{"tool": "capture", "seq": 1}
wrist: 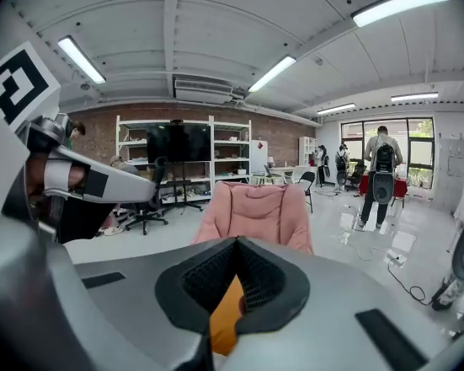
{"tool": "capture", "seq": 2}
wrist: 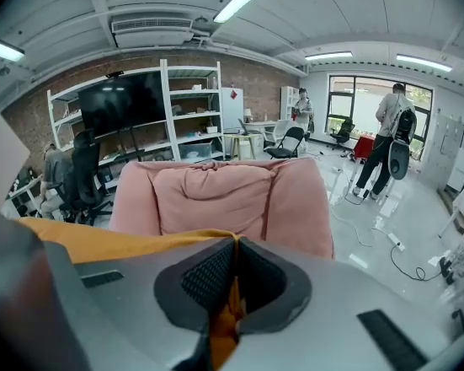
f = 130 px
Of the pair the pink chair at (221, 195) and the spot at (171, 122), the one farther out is the spot at (171, 122).
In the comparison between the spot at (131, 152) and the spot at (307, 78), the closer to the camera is the spot at (131, 152).
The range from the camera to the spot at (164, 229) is 0.39 m.
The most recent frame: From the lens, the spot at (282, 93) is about 3.43 m away.
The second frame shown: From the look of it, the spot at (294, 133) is 1.78 m from the camera.
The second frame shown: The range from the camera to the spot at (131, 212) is 0.34 m.
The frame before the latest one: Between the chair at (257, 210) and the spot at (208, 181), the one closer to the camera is the chair at (257, 210).
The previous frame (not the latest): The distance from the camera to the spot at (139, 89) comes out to 2.27 m.
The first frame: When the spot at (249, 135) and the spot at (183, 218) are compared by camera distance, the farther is the spot at (249, 135).
